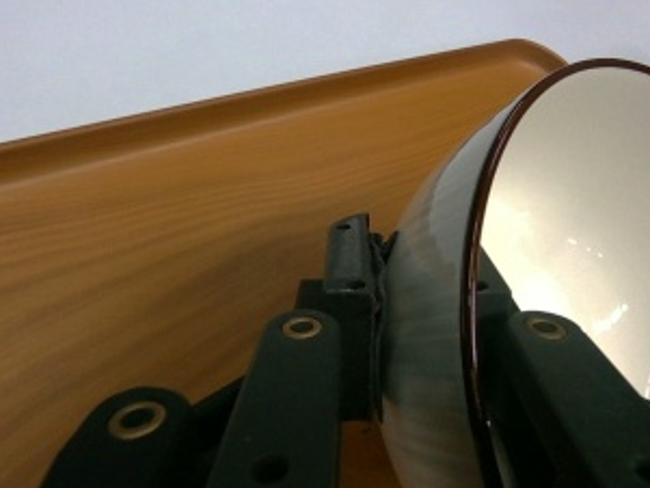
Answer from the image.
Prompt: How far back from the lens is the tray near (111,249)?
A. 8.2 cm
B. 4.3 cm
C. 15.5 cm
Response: C. 15.5 cm

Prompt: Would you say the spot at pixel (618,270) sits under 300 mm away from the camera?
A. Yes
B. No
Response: A. Yes

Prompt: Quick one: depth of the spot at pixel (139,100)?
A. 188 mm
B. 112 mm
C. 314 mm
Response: A. 188 mm

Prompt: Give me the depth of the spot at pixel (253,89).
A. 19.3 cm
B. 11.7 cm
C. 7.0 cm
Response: A. 19.3 cm

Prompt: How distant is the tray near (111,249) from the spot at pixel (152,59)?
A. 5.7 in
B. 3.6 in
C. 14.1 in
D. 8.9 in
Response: B. 3.6 in

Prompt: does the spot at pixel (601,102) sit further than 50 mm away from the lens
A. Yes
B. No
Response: A. Yes

